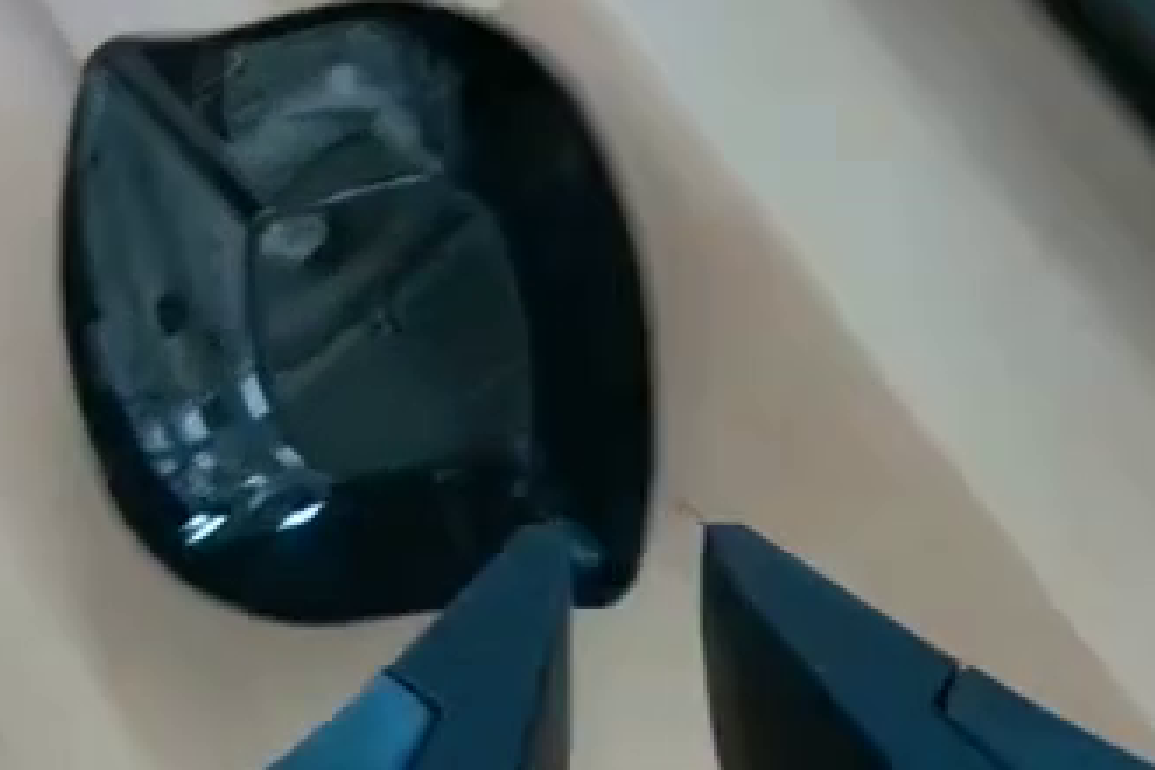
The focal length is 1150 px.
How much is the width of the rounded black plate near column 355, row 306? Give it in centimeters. Around 8.4cm.
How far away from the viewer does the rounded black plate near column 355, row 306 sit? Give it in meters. Around 0.163m.
